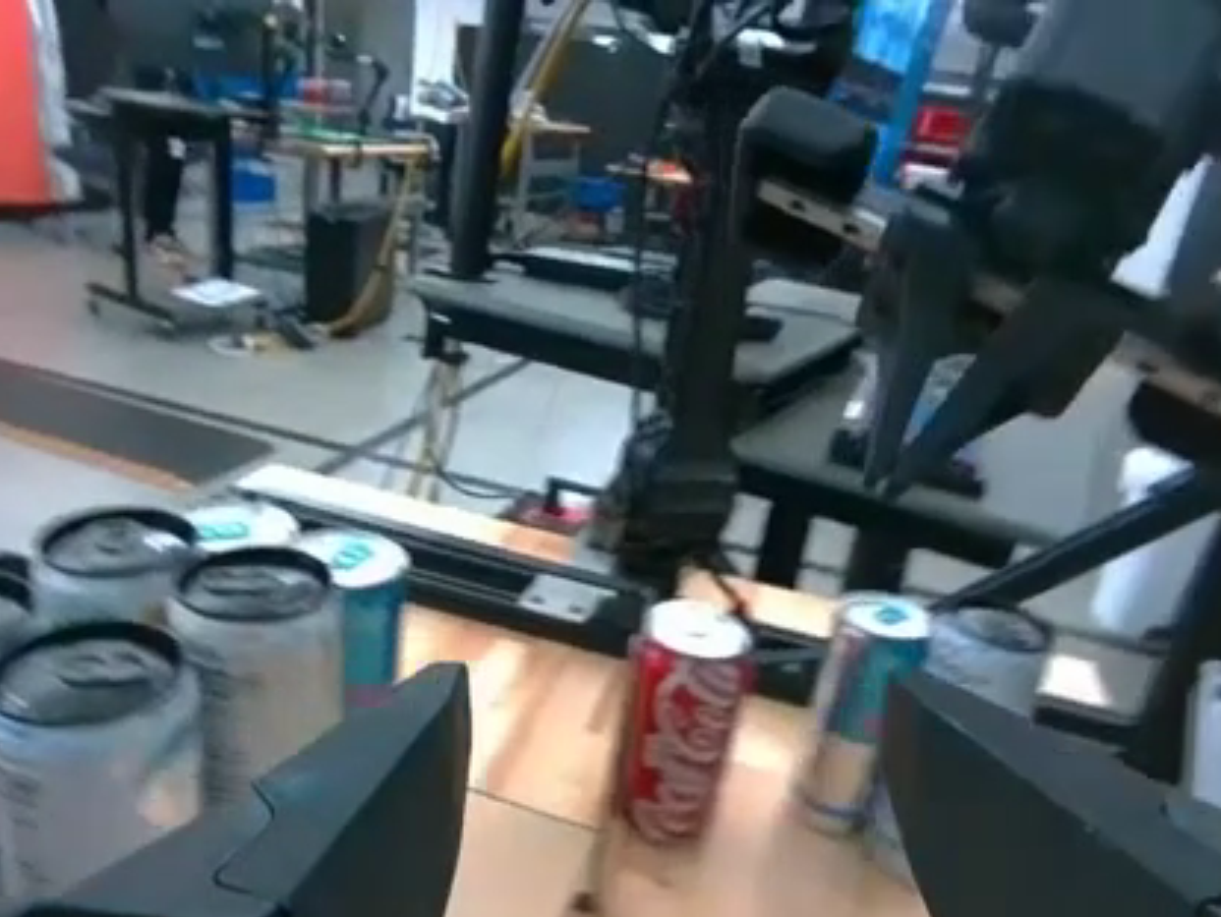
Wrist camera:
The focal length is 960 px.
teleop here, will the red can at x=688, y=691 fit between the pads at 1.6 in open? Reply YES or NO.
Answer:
NO.
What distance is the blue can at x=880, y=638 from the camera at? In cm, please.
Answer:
50.6 cm.
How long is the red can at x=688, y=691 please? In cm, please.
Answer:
13.1 cm.
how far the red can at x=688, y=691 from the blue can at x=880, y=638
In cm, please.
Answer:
11.0 cm.
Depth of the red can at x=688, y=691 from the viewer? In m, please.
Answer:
0.482 m.
